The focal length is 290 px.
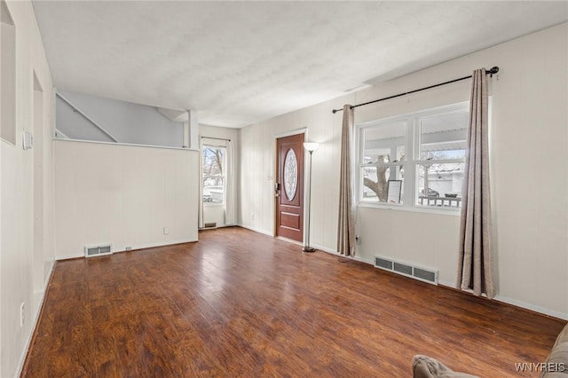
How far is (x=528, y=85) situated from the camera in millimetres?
2795

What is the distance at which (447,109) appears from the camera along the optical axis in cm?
343

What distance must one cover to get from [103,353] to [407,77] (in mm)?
4304

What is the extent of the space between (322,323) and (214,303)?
112 cm

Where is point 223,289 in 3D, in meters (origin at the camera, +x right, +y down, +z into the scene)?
(-0.69, 1.14, 3.27)

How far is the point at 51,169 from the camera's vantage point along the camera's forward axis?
13.8 ft

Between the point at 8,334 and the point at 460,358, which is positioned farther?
the point at 460,358

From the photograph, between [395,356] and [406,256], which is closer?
[395,356]

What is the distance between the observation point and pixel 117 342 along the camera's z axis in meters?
2.19

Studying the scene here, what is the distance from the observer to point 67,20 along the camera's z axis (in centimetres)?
262

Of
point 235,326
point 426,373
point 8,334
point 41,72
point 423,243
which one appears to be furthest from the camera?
point 423,243

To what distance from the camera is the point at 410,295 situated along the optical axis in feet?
10.3

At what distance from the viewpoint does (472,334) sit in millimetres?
2357

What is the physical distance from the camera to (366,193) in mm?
4426

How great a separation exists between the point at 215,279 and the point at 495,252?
3.15 m

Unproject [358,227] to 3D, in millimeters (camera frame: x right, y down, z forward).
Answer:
(1153, 594, 4430)

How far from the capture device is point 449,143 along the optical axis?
3465 millimetres

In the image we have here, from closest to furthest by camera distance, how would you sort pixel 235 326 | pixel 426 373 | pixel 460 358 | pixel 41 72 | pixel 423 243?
pixel 426 373, pixel 460 358, pixel 235 326, pixel 41 72, pixel 423 243

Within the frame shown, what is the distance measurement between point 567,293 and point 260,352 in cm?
276

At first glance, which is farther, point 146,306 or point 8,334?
point 146,306

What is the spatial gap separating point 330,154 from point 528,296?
3.10 metres

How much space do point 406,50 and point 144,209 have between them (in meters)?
4.74

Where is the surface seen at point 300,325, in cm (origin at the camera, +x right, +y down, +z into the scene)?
(14, 117, 248)
